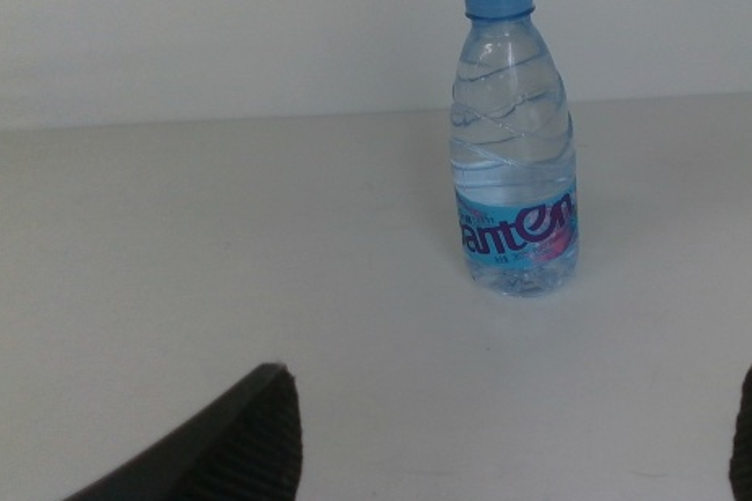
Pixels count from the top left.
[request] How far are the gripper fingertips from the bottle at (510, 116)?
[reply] 24.2 cm
